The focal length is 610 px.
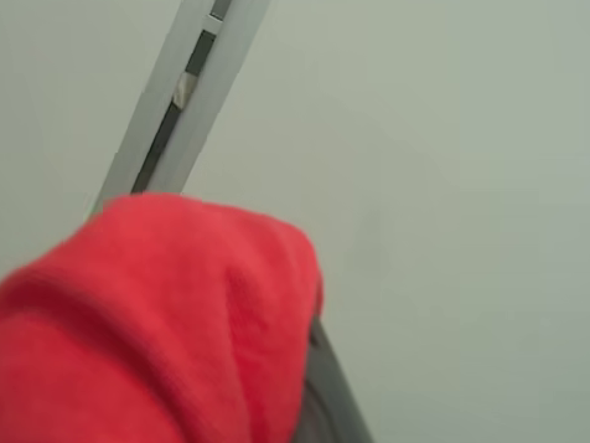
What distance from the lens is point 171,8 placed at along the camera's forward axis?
60.7 centimetres

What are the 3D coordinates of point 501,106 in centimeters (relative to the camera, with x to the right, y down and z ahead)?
(26.4, -14.9, 81.5)

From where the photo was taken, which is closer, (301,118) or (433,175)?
(301,118)

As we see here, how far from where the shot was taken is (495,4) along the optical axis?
75.2cm

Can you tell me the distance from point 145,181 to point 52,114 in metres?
0.127

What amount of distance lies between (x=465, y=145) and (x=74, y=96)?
0.497 metres

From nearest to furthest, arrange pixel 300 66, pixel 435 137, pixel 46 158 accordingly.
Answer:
pixel 46 158 → pixel 300 66 → pixel 435 137

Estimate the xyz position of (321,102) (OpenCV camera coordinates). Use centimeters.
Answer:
(3.0, -13.8, 71.2)

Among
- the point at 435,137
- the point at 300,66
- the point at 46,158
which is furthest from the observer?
the point at 435,137

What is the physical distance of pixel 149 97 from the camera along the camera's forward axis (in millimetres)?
635

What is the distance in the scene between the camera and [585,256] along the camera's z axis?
0.993 m

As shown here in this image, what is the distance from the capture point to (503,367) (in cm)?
102.1

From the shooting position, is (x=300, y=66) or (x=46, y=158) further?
(x=300, y=66)

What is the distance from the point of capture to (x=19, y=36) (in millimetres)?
556

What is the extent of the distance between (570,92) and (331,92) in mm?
355

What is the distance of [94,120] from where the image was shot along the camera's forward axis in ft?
2.033

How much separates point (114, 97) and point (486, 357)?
704mm

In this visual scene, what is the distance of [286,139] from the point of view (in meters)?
0.713

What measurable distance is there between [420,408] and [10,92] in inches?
29.78

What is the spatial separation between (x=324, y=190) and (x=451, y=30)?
9.59 inches

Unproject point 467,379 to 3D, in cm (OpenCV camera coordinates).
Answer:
(26.8, 24.7, 99.8)

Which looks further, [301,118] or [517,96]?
[517,96]

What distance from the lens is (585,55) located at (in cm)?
83.7
